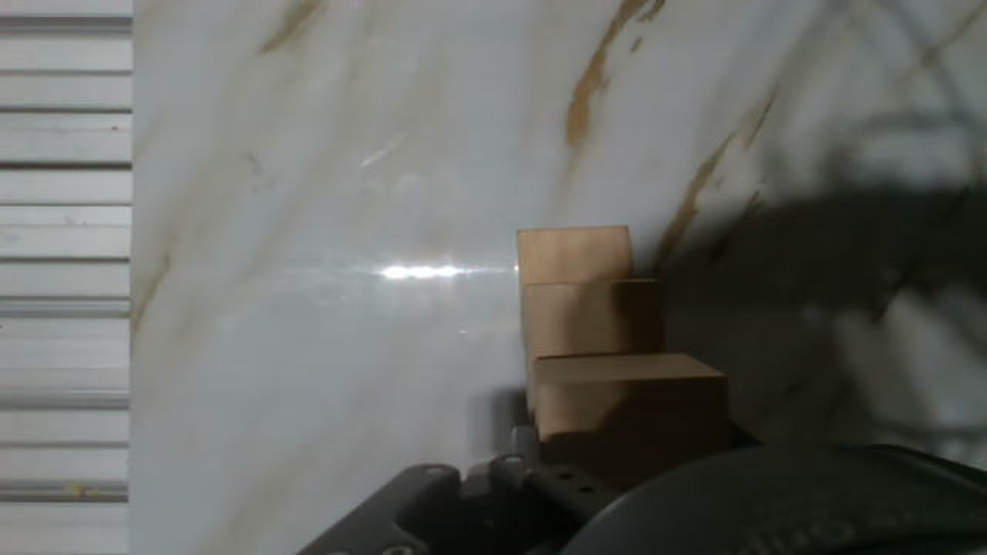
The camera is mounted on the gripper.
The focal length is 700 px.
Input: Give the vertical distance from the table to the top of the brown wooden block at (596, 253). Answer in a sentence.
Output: Measured up from the table, the highest point of the brown wooden block at (596, 253) is at 4.8 centimeters.
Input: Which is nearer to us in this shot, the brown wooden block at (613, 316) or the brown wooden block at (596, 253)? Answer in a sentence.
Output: Of the brown wooden block at (613, 316) and the brown wooden block at (596, 253), nearest the camera position is the brown wooden block at (613, 316).
